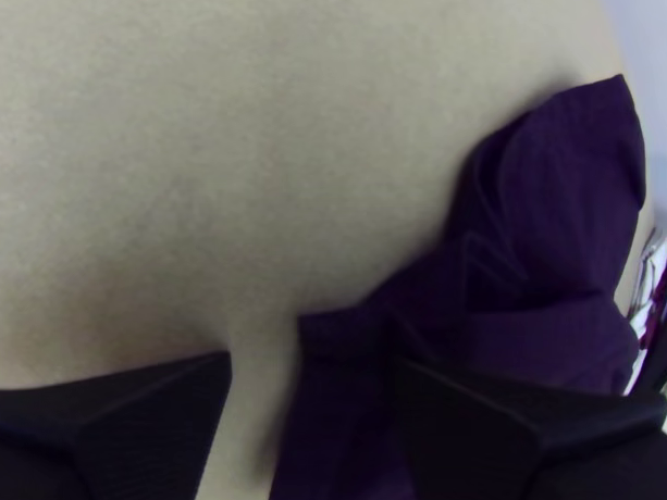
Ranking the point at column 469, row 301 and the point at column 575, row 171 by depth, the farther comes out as the point at column 575, row 171.
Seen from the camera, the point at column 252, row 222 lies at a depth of 10.7 centimetres.
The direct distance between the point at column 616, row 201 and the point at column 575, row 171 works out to 4.8 centimetres.
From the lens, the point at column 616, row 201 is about 17.8 centimetres away.
